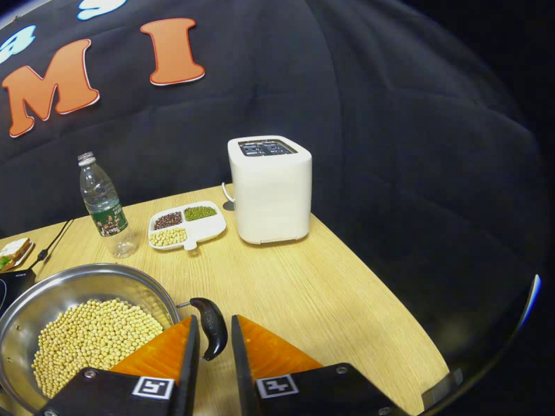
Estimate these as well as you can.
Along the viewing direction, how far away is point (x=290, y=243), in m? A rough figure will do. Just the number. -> 0.39
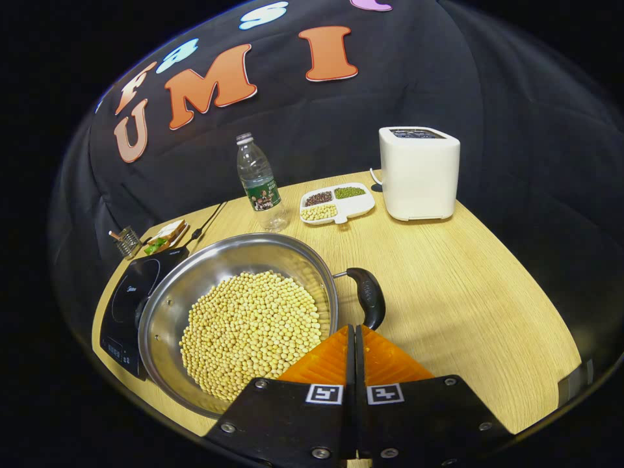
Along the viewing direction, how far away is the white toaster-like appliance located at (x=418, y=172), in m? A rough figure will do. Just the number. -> 0.27
